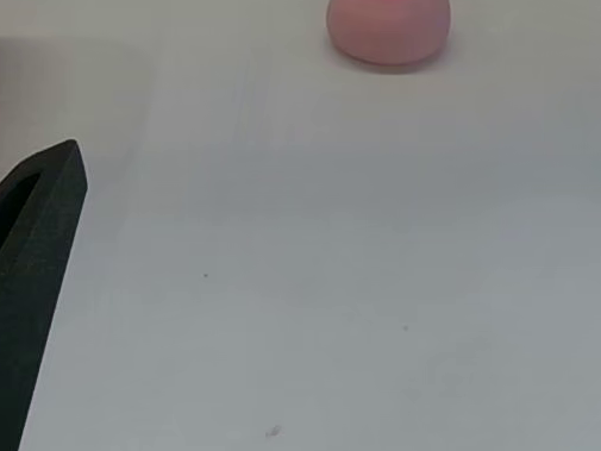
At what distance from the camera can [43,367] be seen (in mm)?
280

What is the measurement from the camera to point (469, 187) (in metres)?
0.336

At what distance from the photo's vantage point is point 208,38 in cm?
41.0

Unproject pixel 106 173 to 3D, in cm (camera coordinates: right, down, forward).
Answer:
(-8.7, -2.4, 34.4)

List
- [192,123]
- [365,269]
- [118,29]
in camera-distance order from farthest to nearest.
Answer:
[118,29]
[192,123]
[365,269]

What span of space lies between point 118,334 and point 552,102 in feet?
0.762

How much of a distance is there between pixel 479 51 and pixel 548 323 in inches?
6.69

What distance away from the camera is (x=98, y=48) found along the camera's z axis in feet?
1.333

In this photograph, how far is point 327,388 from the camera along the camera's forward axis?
273 millimetres

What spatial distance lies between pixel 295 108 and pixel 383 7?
0.213ft

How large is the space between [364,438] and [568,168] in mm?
161

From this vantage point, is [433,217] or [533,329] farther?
[433,217]

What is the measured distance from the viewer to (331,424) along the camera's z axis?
26.4 centimetres

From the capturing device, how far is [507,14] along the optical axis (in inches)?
16.63

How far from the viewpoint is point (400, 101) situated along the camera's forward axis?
1.228 feet

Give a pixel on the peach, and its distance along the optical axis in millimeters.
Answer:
(387, 8), 368 millimeters

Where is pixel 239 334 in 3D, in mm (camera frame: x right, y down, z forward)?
(-22, 41, 288)

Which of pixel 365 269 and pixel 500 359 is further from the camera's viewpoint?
pixel 365 269
